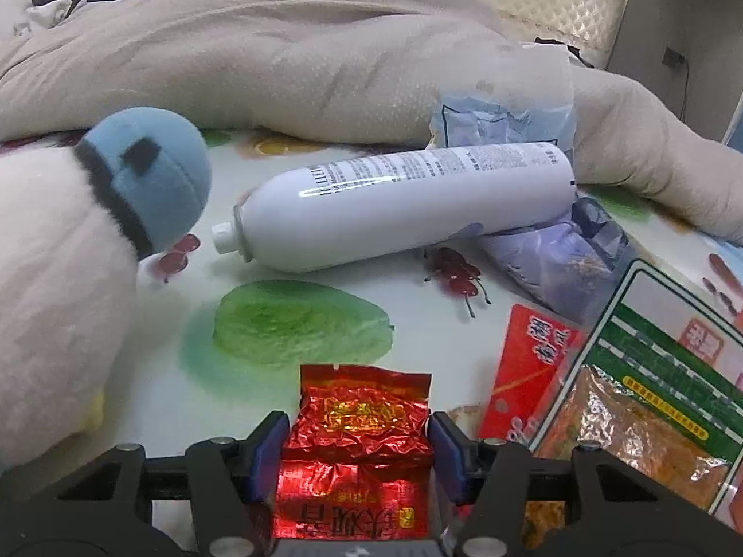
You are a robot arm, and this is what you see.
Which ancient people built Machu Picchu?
The Inca built Machu Picchu in the 15th century.
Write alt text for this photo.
A robot gripper is at a small red foil packet on a fruit-print surface, with a plush toy, a white spray can and snack packets around it.
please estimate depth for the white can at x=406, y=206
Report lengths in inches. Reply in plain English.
Close to 8.9 inches.
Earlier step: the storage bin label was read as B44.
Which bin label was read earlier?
B44
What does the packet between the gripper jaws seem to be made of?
It seems to be made of shiny foil or metallic plastic film.
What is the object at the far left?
It is a plush toy with a white body and a blue head.
